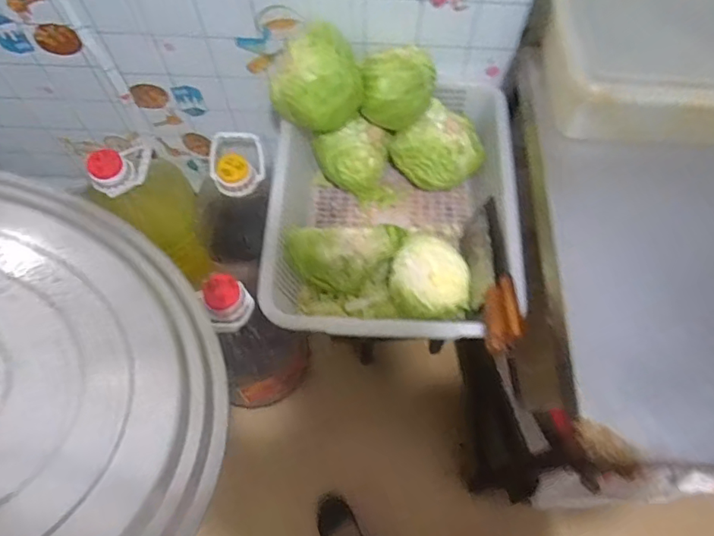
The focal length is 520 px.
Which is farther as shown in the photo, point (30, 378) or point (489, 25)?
point (489, 25)

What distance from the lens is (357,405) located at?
1263 mm

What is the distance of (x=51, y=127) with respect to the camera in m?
1.253

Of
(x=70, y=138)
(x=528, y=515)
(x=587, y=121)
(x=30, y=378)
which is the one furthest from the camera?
(x=70, y=138)

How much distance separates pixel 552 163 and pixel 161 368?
2.354 feet

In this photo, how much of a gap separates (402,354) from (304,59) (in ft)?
2.317

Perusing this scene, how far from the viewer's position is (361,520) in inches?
47.90

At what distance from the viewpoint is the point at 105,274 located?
1.874 ft

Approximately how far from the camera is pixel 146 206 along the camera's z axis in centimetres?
119.5

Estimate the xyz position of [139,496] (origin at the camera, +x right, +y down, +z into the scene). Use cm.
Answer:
(-19.3, 20.3, 47.3)

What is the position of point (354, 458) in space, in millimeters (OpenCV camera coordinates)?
(-4, 457, 1250)

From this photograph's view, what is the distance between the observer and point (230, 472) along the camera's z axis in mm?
1224

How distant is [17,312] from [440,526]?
1.025 m

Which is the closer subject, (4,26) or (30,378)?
(30,378)

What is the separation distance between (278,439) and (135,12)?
938 mm

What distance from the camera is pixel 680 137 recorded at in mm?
834

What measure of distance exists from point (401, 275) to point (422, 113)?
0.988ft

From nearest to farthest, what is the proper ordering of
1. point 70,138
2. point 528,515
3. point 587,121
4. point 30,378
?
point 30,378
point 587,121
point 528,515
point 70,138

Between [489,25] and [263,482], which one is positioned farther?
[263,482]

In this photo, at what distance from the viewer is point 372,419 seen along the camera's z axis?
126.0 centimetres

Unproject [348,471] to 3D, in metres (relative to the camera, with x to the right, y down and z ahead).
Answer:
(-0.018, 0.487, 1.243)

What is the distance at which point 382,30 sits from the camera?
0.951 meters

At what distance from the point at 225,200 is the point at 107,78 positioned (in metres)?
0.334
